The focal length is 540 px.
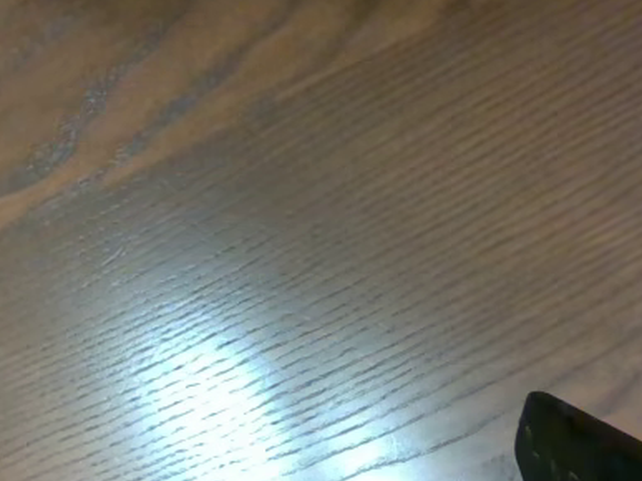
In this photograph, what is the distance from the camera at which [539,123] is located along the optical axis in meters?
0.21

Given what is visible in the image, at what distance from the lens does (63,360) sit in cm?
21.3

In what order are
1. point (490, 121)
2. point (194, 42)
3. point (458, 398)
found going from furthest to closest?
point (458, 398), point (490, 121), point (194, 42)

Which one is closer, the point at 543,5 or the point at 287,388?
the point at 543,5

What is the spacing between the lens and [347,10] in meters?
0.20

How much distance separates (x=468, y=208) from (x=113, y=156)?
5.42 inches

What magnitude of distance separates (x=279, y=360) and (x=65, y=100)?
0.13 m

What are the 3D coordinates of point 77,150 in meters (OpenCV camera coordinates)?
(-0.093, -0.035, 0.194)

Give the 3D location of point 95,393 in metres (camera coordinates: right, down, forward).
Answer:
(-0.097, 0.066, 0.218)

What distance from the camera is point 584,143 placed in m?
0.22

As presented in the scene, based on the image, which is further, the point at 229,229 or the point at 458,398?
the point at 458,398

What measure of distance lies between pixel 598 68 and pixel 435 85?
58mm

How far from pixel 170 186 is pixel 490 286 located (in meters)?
0.13

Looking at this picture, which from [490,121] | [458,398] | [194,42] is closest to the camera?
[194,42]

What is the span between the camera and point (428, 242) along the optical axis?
22.0cm

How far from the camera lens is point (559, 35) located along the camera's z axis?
208 mm

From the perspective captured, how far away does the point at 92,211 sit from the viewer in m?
0.20

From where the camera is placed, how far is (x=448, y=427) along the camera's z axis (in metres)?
0.24

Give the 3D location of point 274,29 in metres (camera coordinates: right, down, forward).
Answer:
(-0.017, -0.076, 0.193)

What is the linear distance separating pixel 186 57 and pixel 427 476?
0.20 meters

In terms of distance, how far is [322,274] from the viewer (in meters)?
0.22

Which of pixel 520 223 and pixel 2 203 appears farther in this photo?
pixel 520 223

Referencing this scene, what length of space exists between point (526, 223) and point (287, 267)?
3.70 inches
